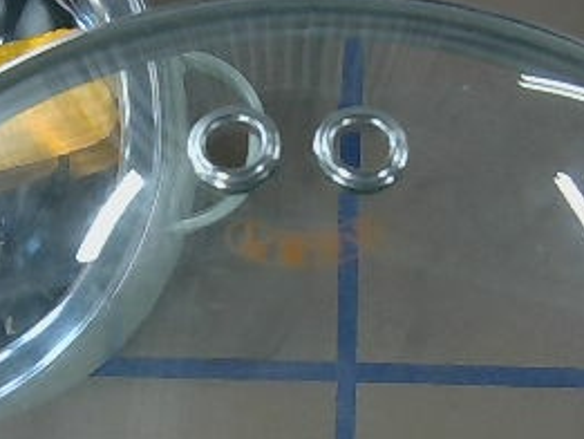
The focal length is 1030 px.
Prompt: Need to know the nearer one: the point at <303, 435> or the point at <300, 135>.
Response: Closer: the point at <300, 135>

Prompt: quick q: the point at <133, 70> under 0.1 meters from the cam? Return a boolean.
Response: False

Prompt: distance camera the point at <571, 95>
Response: 0.219 meters from the camera.

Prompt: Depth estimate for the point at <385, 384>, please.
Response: Around 0.512 meters.

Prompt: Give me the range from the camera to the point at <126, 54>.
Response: 0.214 meters.

